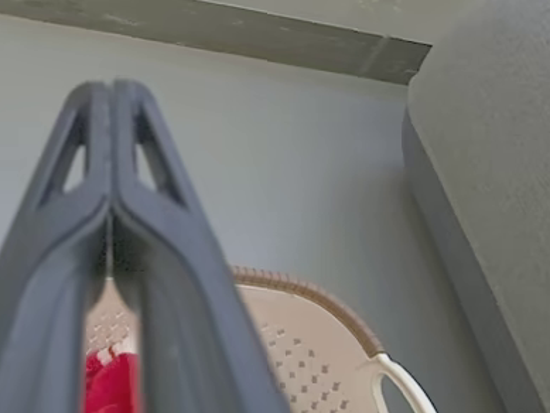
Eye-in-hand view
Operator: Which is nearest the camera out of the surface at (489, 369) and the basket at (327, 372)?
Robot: The basket at (327, 372).
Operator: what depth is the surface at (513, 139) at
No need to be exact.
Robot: Around 63 cm.
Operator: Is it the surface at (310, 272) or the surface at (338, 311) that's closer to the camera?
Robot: The surface at (338, 311).
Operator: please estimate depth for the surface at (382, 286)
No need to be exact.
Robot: Around 75 cm.
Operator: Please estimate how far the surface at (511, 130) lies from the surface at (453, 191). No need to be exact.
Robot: Around 8 cm.
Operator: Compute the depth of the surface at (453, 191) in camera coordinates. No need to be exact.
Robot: Around 69 cm.
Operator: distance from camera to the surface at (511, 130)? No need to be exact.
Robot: Around 63 cm.
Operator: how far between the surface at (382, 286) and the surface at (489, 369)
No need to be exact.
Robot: Around 12 cm.
